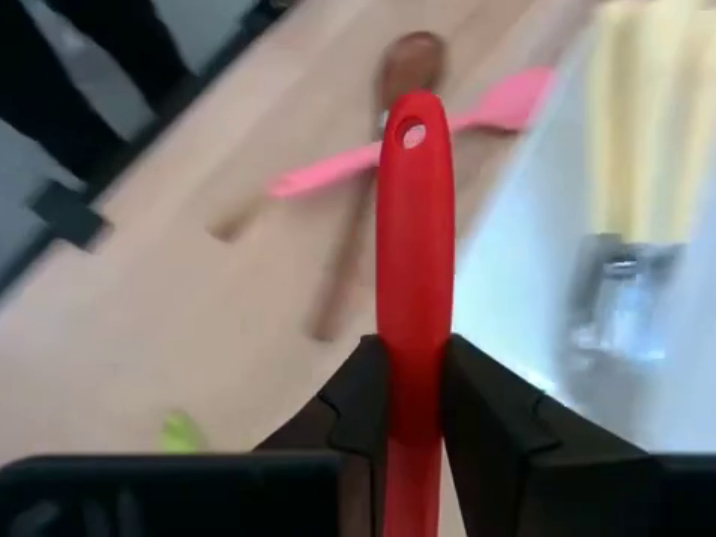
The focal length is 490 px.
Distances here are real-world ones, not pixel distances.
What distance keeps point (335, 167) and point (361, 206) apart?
0.094 feet

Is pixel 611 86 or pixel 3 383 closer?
pixel 611 86

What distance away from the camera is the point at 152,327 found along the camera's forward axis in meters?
0.297

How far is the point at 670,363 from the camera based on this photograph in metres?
0.264

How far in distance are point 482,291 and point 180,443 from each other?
19.1 centimetres

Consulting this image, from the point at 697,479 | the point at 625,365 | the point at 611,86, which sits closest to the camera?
the point at 697,479

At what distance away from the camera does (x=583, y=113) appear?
0.808ft

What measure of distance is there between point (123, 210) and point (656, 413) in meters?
0.342

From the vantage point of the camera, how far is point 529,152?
0.773 feet

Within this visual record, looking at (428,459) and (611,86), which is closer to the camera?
(428,459)

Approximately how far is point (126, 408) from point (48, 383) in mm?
53

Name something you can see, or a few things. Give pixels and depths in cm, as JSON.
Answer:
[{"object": "red utensil", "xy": [413, 224], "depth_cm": 9.9}]

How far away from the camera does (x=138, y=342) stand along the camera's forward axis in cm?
29.5

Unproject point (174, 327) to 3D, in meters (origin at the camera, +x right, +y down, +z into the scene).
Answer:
(-0.111, 0.036, 0.296)

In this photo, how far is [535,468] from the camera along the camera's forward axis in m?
0.056

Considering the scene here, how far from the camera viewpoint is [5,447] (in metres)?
0.282

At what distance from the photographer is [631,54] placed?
0.219 metres

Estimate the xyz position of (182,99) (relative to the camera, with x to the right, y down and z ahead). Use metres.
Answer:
(-0.124, -0.120, 0.346)
